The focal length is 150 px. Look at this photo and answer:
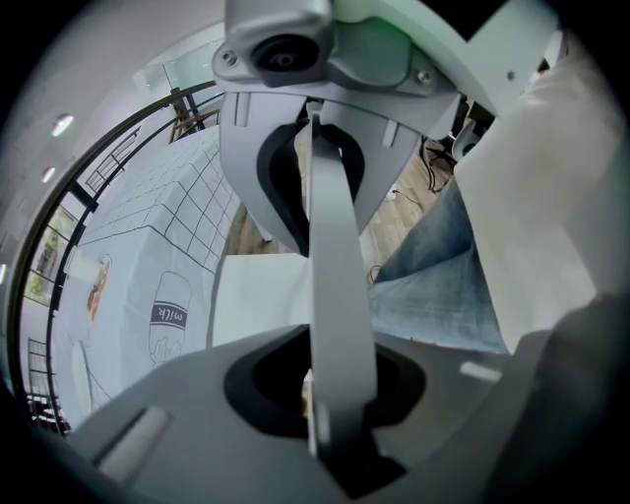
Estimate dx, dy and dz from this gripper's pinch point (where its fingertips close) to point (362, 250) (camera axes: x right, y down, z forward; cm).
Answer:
(27.6, -6.0, 83.8)

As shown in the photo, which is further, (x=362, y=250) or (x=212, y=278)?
(x=362, y=250)

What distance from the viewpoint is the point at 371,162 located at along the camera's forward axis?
65 millimetres

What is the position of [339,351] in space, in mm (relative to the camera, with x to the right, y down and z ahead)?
(7, 35, 45)

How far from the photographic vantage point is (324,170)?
91mm

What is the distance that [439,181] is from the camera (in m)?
1.349

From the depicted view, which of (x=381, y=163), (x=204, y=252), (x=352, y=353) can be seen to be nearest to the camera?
(x=352, y=353)

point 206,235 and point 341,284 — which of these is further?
point 206,235

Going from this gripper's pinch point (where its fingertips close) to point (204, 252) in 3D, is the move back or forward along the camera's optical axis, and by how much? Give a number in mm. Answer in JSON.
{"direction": "forward", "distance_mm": 200}

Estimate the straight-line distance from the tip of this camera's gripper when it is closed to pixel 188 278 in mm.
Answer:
317

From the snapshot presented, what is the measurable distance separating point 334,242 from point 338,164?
60 millimetres

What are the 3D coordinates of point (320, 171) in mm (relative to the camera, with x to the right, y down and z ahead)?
(1, -52, 90)

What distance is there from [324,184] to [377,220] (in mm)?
1083

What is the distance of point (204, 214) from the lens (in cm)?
30.8

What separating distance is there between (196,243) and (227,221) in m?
0.155

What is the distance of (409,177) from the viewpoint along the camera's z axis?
52.66 inches

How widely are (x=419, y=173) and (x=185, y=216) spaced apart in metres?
2.014

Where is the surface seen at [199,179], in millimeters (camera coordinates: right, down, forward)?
(-289, -173, 276)

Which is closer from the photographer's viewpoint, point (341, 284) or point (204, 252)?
point (341, 284)

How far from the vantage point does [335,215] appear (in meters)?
0.077

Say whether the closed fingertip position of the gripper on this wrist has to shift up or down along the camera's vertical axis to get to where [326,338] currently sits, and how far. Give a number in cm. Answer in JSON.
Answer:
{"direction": "up", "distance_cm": 2.3}

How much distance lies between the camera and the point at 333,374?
1.62 inches

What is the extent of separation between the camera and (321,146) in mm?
101

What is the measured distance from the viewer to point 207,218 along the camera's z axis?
321 millimetres

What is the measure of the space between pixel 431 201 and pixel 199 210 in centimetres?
167.7

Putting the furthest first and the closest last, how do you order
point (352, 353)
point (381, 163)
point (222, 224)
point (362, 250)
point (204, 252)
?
point (362, 250) → point (222, 224) → point (204, 252) → point (381, 163) → point (352, 353)

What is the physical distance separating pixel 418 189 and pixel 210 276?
171.6cm
